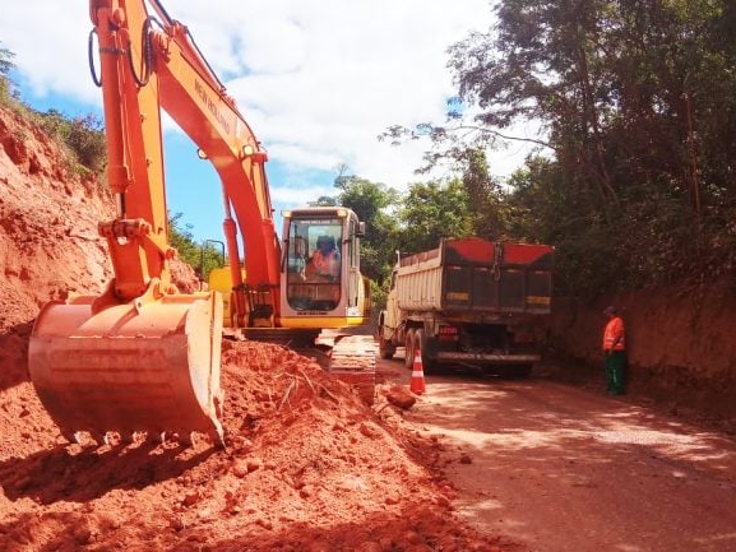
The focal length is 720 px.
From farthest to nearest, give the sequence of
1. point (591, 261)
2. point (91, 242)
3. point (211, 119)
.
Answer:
point (591, 261), point (91, 242), point (211, 119)

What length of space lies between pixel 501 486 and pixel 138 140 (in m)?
4.16

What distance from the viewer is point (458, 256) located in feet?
46.0

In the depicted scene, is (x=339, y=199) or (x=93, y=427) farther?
(x=339, y=199)

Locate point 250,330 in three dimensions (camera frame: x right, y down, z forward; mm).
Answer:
(-1736, 813, 10640)

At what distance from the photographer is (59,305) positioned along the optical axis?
5.70m

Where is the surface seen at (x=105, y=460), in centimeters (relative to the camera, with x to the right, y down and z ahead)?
(-212, 150, 583)

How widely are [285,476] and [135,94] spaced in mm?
3274

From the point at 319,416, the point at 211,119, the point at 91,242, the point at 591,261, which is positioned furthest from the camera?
the point at 591,261

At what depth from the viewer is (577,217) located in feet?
53.5

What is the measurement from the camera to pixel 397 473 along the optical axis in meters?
5.89

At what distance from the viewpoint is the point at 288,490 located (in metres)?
5.22

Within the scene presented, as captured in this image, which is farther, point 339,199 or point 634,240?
point 339,199

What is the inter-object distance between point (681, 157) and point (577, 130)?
4622mm

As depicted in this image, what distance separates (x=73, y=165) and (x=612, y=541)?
550 inches

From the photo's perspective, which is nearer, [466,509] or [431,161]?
[466,509]

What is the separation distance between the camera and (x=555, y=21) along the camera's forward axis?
15.6m

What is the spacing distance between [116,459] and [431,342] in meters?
9.06

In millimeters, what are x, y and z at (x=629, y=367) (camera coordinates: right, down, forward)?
(4809, 1689, 13060)

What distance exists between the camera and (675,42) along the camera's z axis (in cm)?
1300

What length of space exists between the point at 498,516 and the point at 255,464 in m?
1.86

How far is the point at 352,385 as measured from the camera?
821 cm

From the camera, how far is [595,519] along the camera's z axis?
16.7 feet
